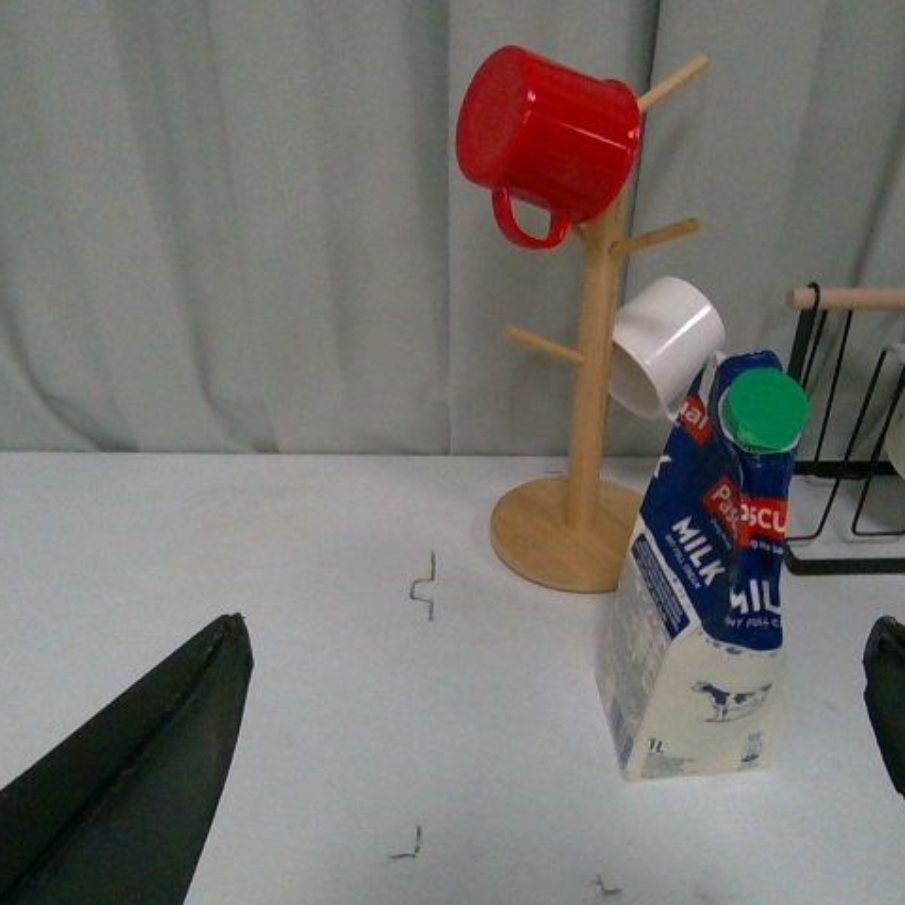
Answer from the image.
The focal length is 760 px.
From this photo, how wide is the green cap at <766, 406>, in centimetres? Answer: 2.8 cm
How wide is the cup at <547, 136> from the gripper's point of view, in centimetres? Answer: 9.1 cm
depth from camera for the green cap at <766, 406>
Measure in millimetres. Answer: 280 mm
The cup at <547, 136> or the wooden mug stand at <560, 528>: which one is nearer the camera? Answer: the cup
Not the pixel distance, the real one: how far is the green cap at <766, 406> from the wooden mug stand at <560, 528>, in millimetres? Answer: 263 mm
